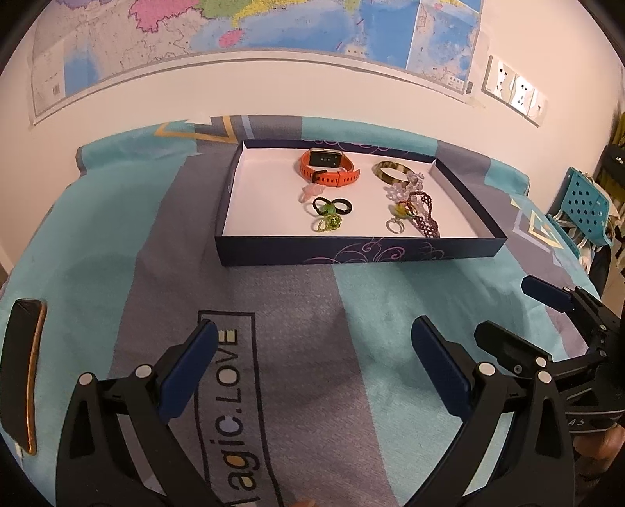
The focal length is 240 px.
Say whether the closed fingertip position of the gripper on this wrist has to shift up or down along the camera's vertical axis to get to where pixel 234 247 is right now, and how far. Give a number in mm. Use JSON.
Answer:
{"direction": "up", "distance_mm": 38}

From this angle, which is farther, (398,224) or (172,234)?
(398,224)

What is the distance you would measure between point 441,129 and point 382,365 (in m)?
0.44

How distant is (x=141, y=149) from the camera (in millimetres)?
296

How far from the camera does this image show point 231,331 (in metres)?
0.14

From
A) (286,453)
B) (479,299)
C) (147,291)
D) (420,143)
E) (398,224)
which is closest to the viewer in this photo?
(286,453)

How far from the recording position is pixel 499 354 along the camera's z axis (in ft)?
0.31

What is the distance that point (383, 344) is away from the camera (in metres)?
0.15

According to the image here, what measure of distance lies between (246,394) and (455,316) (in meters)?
0.17

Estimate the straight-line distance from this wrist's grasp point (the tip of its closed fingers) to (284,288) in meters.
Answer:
0.05

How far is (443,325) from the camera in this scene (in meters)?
0.16

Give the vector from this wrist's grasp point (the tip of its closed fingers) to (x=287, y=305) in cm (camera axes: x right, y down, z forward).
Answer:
(-1.8, 0.3, 3.3)

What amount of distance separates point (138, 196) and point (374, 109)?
0.37 m

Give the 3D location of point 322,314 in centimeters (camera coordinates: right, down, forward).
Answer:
(0.6, 4.3, 16.3)

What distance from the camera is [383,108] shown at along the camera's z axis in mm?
341

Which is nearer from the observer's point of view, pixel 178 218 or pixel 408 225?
pixel 178 218

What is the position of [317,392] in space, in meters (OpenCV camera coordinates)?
(0.002, 0.083, 0.124)

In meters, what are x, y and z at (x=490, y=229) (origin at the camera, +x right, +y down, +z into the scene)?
(0.215, -0.028, 0.235)

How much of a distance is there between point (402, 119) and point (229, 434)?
468 mm

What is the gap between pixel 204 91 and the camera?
11.09 inches

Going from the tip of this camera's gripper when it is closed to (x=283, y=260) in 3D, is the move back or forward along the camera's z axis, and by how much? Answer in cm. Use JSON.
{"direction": "forward", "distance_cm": 5.1}

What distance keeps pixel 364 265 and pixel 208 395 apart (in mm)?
153

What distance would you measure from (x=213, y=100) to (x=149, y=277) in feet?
0.96

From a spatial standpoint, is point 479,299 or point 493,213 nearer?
point 479,299

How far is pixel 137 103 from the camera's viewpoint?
25.9 cm

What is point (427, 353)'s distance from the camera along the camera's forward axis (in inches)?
3.49

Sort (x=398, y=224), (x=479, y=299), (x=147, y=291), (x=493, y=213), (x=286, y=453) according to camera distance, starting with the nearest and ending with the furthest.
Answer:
(x=286, y=453) < (x=147, y=291) < (x=479, y=299) < (x=398, y=224) < (x=493, y=213)
